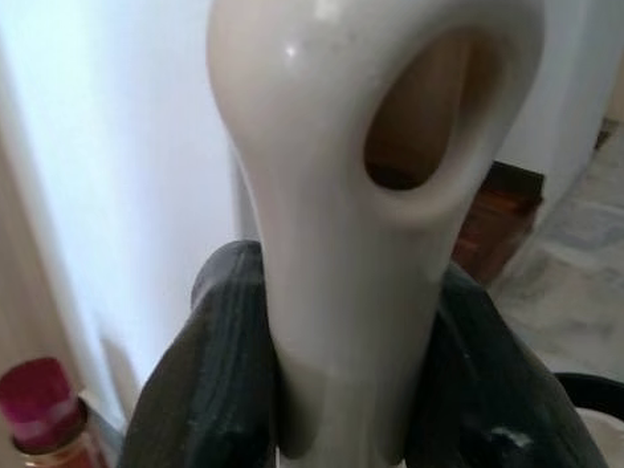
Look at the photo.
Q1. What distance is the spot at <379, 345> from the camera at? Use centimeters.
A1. 6.3 cm

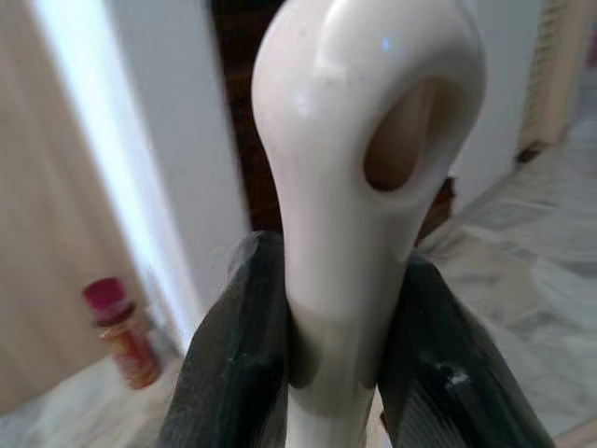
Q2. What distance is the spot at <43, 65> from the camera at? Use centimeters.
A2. 81.6 cm

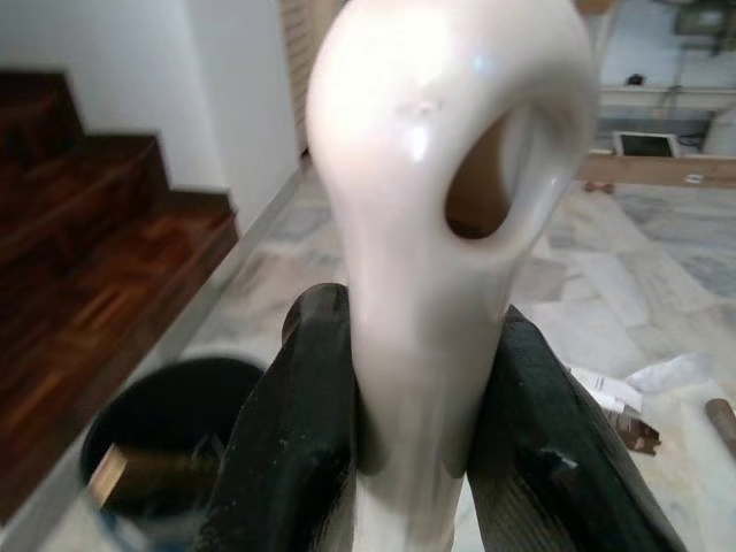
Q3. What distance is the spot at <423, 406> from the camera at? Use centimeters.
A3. 6.6 cm

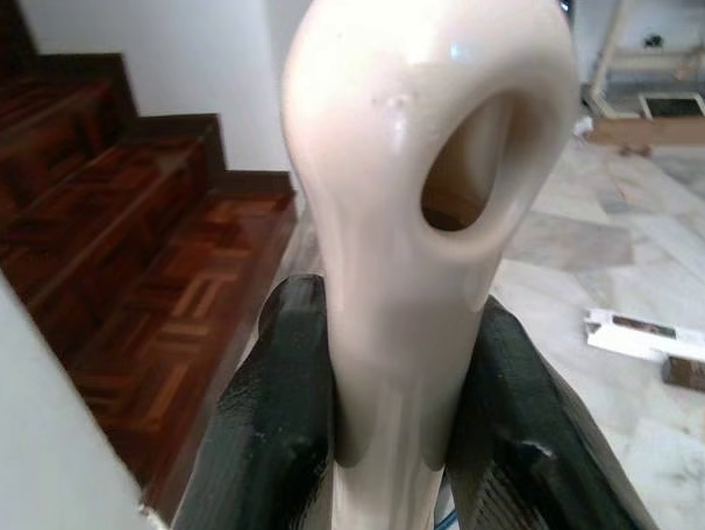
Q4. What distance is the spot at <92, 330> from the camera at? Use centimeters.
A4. 88.5 cm

